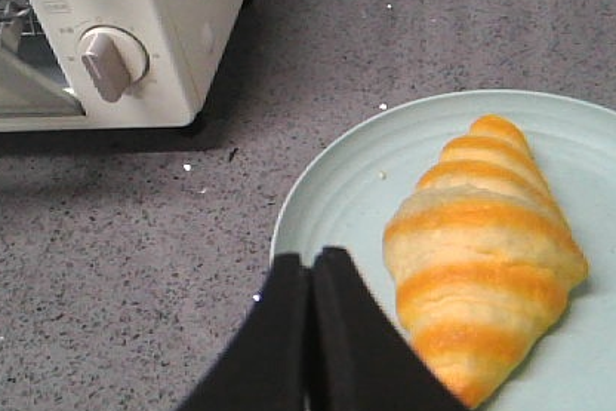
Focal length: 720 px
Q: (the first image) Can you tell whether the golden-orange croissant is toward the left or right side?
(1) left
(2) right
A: (2) right
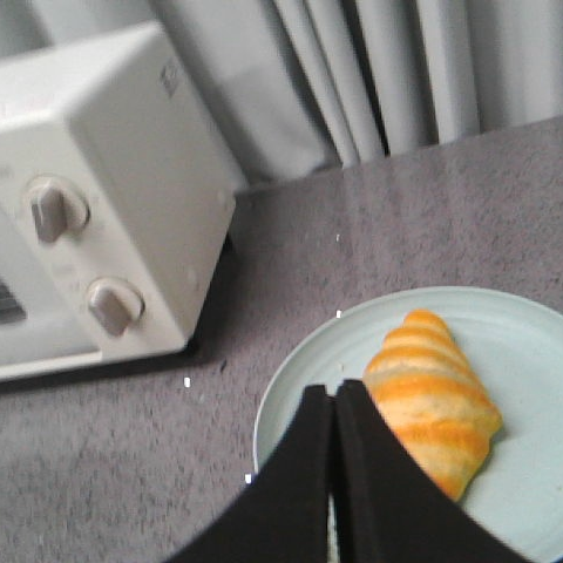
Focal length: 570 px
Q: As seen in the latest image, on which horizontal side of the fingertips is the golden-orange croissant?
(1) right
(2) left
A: (1) right
